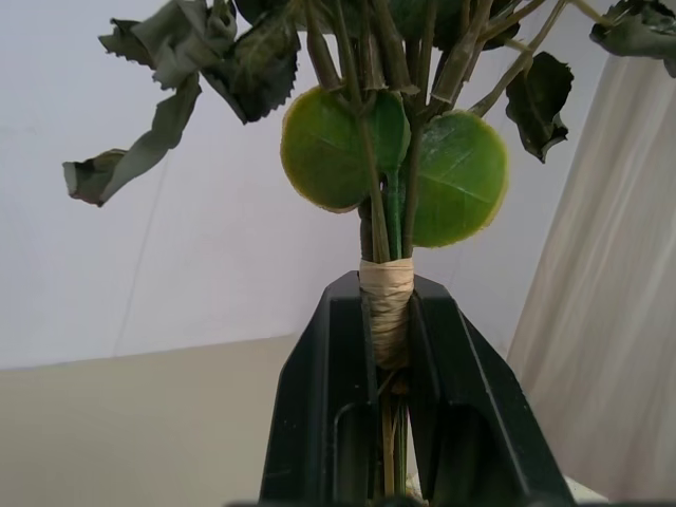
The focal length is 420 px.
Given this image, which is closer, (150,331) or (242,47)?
(242,47)

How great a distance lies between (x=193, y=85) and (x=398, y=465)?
0.295ft

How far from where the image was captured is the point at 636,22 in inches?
3.76

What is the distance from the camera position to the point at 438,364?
0.065 metres

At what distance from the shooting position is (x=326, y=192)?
0.084 metres

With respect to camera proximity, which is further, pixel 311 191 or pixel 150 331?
pixel 150 331

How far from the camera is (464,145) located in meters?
0.084

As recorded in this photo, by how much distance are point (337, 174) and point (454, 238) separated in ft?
0.090

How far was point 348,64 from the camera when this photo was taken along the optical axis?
79 mm

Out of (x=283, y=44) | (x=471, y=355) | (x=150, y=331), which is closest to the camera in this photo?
(x=471, y=355)

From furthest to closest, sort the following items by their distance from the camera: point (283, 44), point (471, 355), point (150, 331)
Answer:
point (150, 331) → point (283, 44) → point (471, 355)

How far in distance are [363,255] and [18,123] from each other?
0.466m

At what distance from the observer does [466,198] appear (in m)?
0.084

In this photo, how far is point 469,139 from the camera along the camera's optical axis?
0.084 metres

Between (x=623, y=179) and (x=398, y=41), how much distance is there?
4.439 ft

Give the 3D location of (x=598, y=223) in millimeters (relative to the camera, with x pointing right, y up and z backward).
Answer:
(762, 97, -1212)

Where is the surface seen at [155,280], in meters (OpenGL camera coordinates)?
(-0.257, -0.034, -0.583)

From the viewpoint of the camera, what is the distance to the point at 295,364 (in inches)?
2.67

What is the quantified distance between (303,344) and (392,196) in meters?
0.033

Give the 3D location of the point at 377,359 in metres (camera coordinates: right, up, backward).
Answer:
(0.008, -0.020, -0.081)

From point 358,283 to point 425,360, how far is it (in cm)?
2.4

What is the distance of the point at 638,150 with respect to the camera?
44.42 inches
